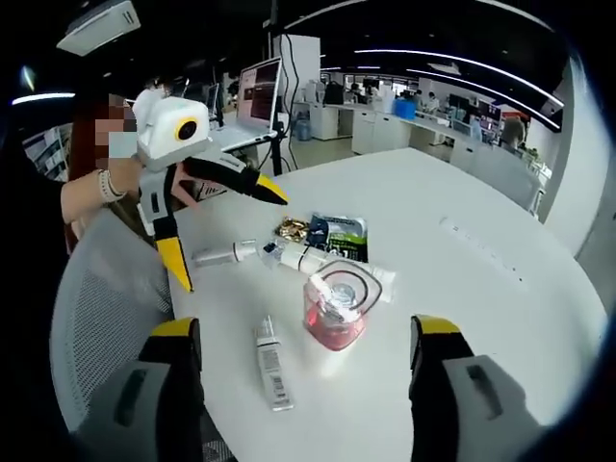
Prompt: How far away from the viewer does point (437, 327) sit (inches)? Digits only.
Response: 3.1

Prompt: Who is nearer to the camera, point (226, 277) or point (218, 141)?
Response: point (226, 277)

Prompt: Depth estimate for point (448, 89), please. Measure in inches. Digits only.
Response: 118.4

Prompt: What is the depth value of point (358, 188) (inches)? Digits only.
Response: 21.4

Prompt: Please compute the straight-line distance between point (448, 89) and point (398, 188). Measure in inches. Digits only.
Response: 200.5

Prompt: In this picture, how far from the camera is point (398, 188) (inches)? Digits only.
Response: 21.7

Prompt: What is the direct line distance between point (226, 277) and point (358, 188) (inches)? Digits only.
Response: 16.2

